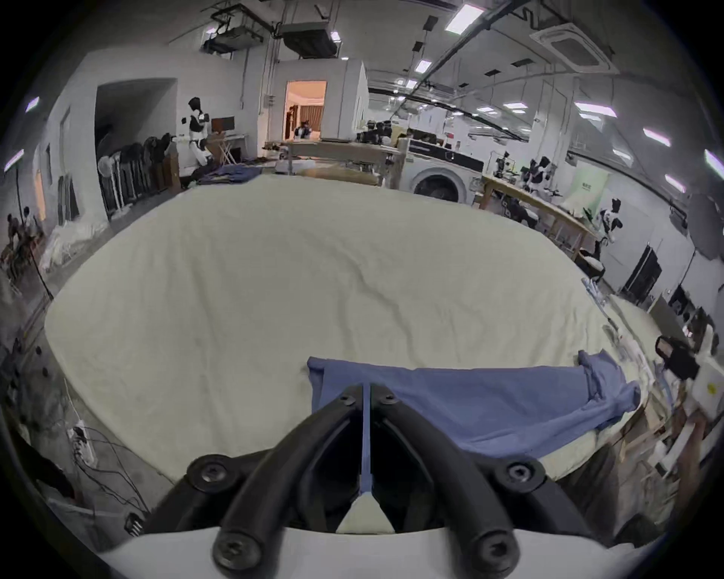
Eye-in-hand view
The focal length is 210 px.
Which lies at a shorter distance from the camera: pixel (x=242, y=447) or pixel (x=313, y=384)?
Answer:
Pixel (x=242, y=447), I think.
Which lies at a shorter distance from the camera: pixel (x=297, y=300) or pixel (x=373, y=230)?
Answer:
Pixel (x=297, y=300), I think.
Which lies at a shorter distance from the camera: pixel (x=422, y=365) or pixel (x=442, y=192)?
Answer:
Pixel (x=422, y=365), I think.
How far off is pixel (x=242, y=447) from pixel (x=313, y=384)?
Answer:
I get 10.1 centimetres.
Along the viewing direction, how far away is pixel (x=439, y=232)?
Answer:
Roughly 60.8 centimetres from the viewpoint.
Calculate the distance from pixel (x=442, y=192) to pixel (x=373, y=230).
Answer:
Just about 119.1 centimetres.
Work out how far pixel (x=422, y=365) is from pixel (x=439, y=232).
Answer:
Roughly 47.4 centimetres.
